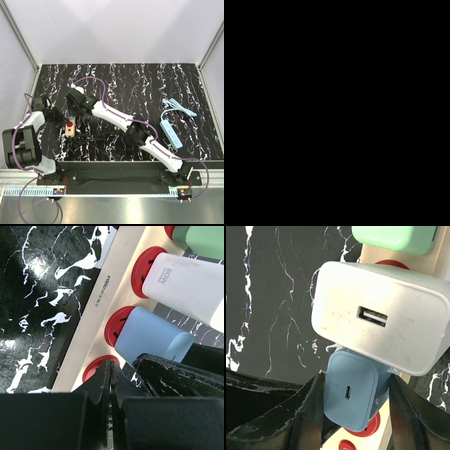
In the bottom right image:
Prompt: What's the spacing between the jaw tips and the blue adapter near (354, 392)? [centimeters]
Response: 1.8 centimeters

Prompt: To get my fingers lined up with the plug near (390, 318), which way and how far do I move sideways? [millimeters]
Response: right 13 millimeters

